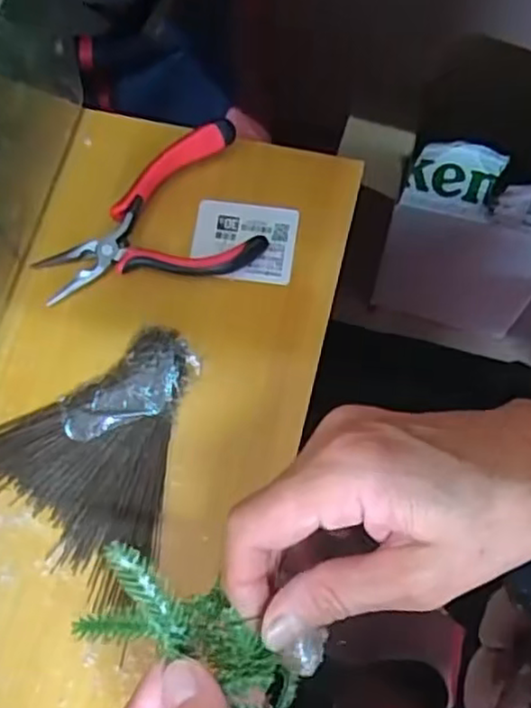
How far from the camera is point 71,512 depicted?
13.58 inches

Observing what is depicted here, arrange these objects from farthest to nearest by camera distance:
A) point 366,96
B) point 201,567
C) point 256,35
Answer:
point 366,96, point 256,35, point 201,567

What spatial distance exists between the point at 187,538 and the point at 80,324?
138 millimetres

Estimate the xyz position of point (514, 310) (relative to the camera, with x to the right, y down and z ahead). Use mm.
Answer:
(311, -51, 856)

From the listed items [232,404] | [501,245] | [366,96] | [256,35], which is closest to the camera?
[232,404]

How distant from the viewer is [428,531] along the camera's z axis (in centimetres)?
21.0

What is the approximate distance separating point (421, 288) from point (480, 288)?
72 mm

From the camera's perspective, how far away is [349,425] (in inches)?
8.79

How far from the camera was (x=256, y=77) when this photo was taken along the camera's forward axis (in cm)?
91.9

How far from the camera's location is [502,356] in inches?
36.15

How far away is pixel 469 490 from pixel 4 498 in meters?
0.25

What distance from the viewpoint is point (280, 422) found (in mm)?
377

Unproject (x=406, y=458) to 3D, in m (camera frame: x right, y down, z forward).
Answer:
(0.045, 0.034, 0.215)

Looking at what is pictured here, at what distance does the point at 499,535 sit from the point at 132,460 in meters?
0.20

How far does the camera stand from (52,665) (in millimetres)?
321

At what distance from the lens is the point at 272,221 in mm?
412

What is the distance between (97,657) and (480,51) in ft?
2.88

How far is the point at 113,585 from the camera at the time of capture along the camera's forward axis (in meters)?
0.33

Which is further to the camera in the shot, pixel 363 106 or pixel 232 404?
pixel 363 106

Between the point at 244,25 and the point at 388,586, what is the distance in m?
0.79

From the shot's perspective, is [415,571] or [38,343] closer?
[415,571]

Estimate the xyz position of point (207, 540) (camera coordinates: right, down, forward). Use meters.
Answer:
(-0.030, 0.098, 0.343)
